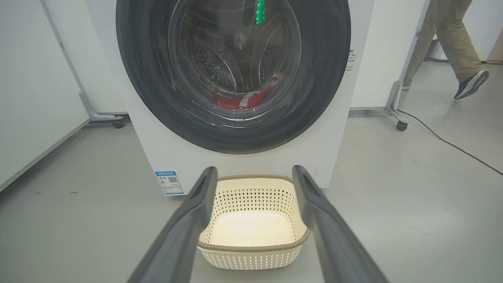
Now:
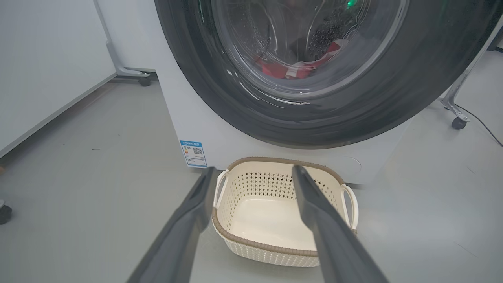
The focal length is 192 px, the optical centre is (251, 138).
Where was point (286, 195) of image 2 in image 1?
[257, 207]
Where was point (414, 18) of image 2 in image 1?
[319, 53]
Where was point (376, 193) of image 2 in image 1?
[337, 194]
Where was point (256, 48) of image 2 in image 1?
[212, 86]
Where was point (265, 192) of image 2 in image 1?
[239, 208]
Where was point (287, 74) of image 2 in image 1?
[241, 102]
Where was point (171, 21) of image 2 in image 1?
[140, 72]
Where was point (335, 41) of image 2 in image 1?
[273, 75]
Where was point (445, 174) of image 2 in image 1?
[394, 169]
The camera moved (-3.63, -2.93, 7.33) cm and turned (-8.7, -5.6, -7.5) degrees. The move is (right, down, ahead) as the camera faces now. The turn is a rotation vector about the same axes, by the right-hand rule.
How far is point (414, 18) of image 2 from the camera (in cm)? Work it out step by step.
Match in image 1: (319, 53)
Lens distortion: too large to triangulate
Estimated depth ≈ 25.1 cm
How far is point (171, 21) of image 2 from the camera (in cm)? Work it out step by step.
Match in image 1: (140, 72)
Lens distortion: small
With the camera's turn undone = (140, 72) rotated by (8.7, 5.6, 7.5) degrees = (168, 28)
Disparity in y = 28 - 21 = 7 px, too small to triangulate
Estimated depth ≈ 30.0 cm
